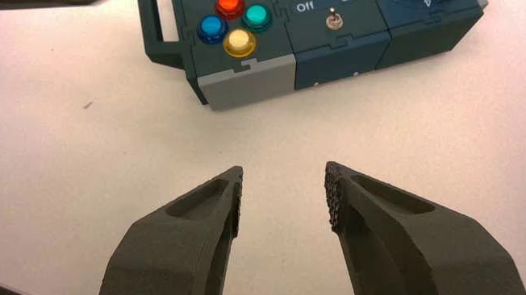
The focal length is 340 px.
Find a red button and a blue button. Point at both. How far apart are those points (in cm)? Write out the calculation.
Red button: pixel (230, 5), depth: about 35.1 cm
Blue button: pixel (213, 27), depth: about 34.4 cm
Offset across the image: about 2.9 cm
Depth offset = 35.1 - 34.4 = 0.7 cm
Total distance = sqrt(offset across the image^2 + depth offset^2) = sqrt(2.9^2 + 0.7^2) = 3.0 cm
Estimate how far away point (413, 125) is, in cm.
39.4
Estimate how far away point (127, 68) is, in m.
0.441
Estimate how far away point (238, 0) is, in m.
0.353
